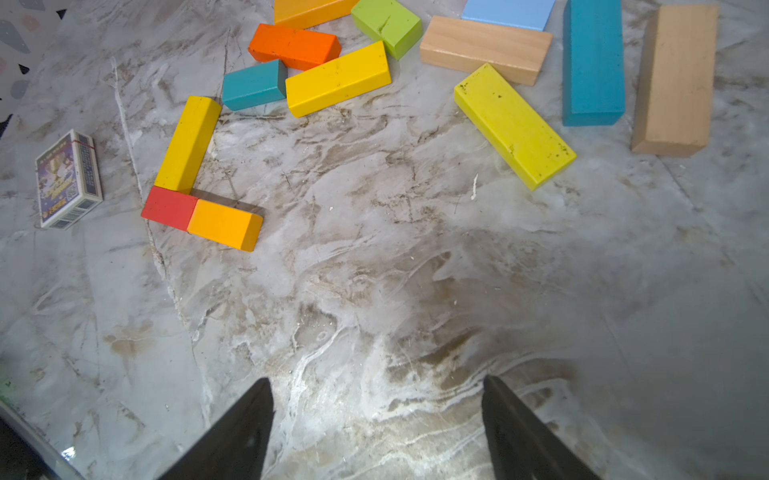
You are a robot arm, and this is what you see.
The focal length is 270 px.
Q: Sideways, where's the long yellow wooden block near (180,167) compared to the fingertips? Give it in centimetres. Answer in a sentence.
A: In the left-right direction, the long yellow wooden block near (180,167) is displaced from the claw by 18.7 cm left.
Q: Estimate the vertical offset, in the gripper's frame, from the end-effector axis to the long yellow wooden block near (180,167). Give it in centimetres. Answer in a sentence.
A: The up/down move of the end effector in its own frame that lines it up with the long yellow wooden block near (180,167) is 3.1 cm up.
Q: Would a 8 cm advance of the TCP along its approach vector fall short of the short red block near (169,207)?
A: Yep.
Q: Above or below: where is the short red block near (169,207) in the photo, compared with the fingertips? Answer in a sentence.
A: The short red block near (169,207) appears above the fingertips in the photo.
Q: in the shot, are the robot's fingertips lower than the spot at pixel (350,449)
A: Nope.
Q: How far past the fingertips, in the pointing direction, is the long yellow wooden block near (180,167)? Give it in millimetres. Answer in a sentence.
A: Along the gripper's pointing direction, the long yellow wooden block near (180,167) lies ahead of the fingertips by 188 mm.
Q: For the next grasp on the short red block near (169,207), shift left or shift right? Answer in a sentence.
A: The short red block near (169,207) is positioned to the gripper's left.
